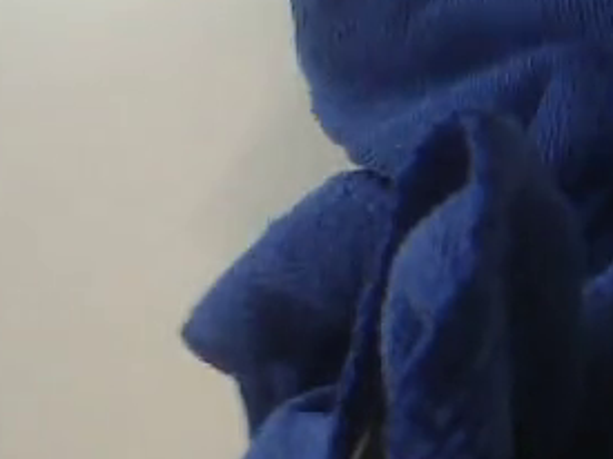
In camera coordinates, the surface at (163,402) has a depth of 34.5 centimetres.
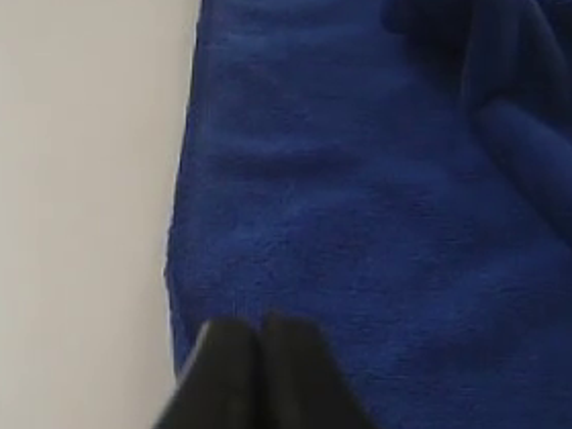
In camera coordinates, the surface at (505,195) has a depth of 30.8 centimetres.
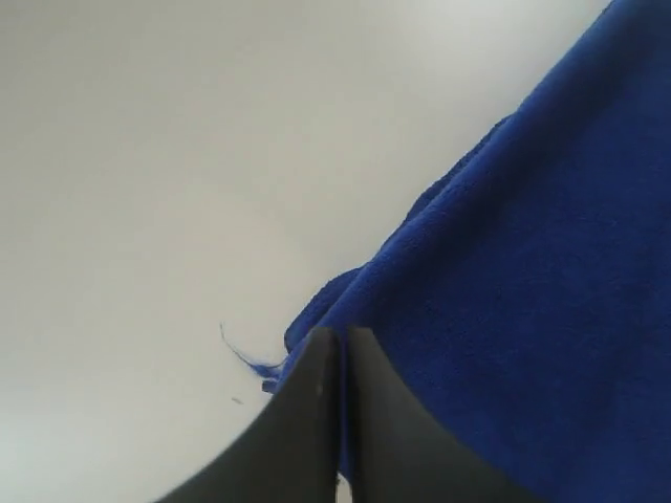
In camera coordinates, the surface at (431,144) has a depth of 26.8 centimetres.
